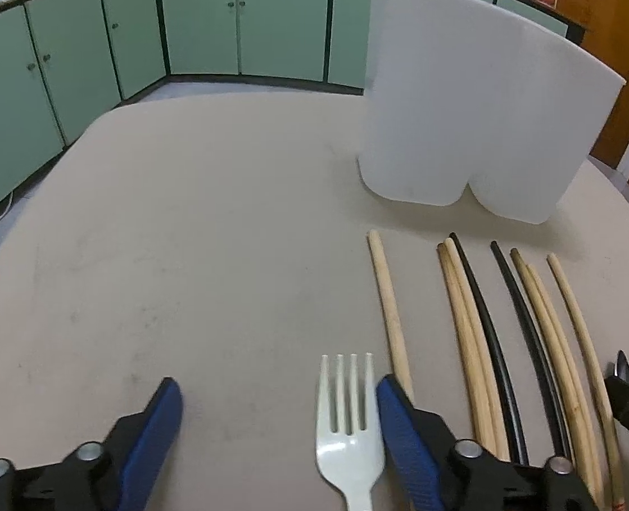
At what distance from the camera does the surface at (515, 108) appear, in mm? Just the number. 149
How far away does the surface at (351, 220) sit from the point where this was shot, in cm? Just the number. 17.5
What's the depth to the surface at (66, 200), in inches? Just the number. 6.9
